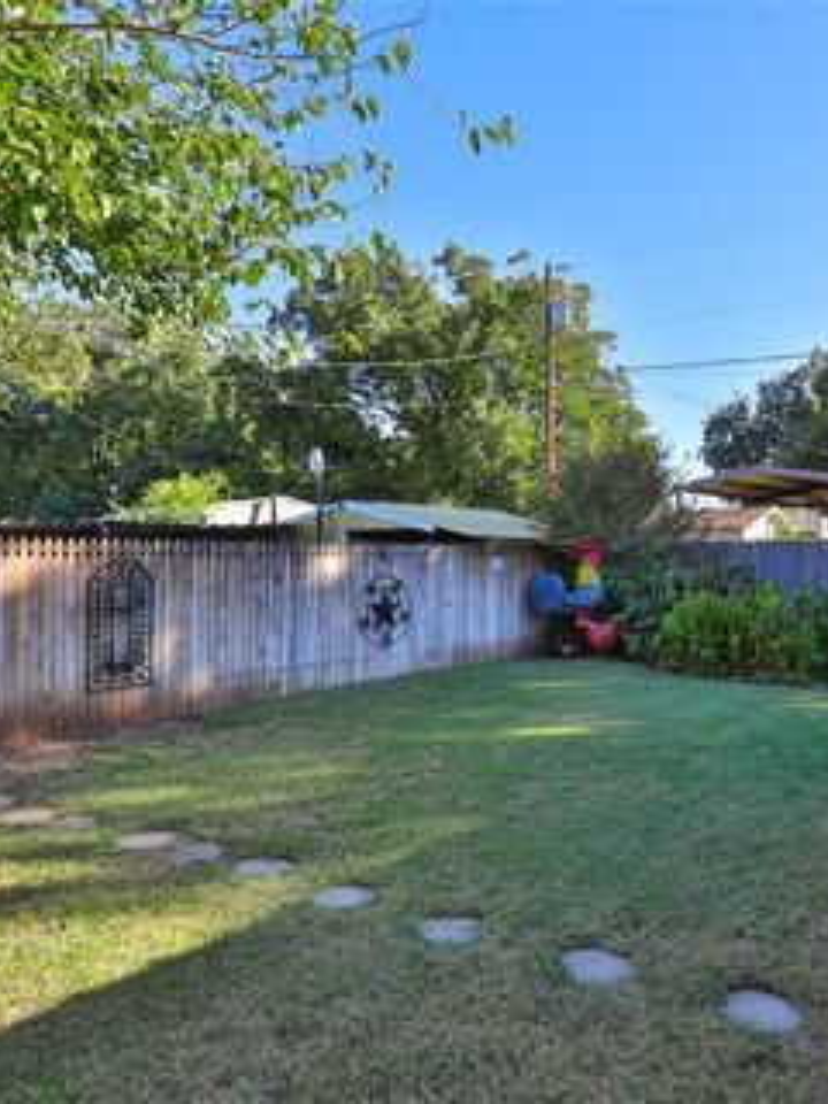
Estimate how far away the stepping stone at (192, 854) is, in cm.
382.4
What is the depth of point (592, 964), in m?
2.76
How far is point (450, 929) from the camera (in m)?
3.03
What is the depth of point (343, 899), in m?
3.31
